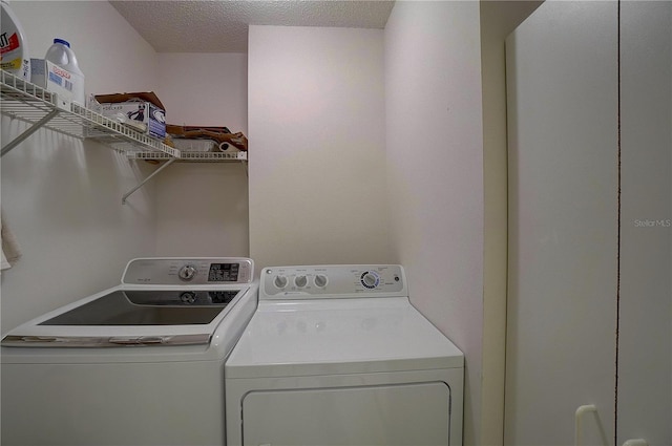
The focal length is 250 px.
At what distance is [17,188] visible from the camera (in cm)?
99

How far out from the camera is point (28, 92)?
78cm

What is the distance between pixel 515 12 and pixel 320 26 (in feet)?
4.19

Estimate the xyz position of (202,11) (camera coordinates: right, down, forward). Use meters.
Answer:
(-0.79, -1.25, 1.50)

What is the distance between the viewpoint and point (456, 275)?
880 millimetres

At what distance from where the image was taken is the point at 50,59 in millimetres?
970

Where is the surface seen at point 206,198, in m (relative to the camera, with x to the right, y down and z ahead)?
(-0.97, -0.18, 1.90)

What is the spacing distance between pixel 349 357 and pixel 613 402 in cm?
60

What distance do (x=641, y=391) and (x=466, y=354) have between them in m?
0.40

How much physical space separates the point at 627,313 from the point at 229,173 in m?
2.04

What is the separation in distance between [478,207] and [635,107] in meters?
0.36

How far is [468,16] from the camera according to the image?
78 centimetres

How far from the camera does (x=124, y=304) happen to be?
3.74 ft

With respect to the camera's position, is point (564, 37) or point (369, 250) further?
point (369, 250)

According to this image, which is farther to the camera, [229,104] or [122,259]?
[229,104]

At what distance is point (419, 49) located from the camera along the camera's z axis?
1.14 metres

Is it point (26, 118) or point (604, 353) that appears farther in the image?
point (26, 118)

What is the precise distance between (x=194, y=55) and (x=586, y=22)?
2.25 m

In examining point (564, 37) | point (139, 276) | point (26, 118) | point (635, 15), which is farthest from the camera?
point (139, 276)

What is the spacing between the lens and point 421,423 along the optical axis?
814mm

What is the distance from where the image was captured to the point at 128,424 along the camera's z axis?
75 cm

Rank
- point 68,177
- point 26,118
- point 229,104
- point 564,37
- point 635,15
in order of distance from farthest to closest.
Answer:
1. point 229,104
2. point 68,177
3. point 26,118
4. point 564,37
5. point 635,15

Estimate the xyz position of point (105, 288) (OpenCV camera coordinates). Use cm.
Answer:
(-127, 36, 140)
